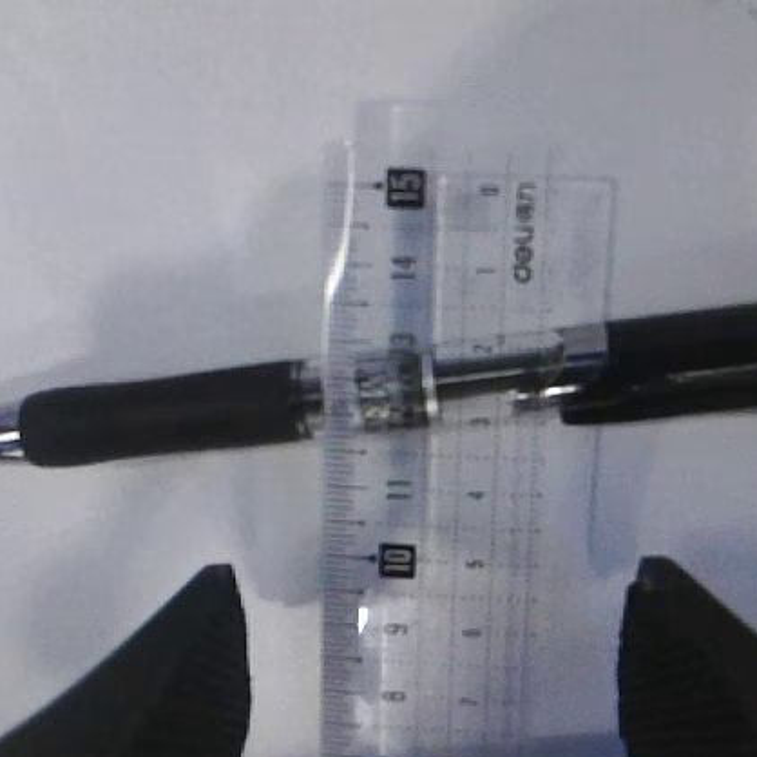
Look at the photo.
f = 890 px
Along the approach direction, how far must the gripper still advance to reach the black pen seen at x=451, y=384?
1.1 centimeters.
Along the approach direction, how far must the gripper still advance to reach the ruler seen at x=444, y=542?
1.2 centimeters.
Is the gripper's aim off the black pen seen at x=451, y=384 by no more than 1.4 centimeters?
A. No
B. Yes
A
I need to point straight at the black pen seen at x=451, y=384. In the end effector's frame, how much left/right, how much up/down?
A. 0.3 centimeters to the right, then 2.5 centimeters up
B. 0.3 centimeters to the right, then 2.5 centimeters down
A
